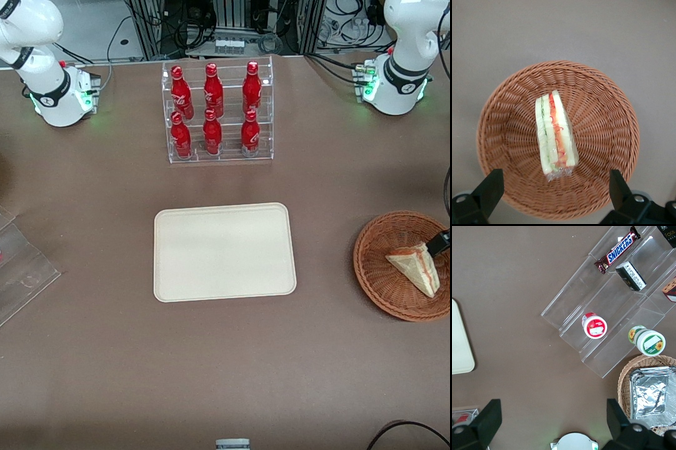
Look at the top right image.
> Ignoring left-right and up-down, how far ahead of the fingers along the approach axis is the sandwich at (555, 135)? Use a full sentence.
The along-axis distance from the fingertips to the sandwich at (555, 135) works out to 110 mm.
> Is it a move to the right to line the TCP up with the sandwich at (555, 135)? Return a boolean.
False
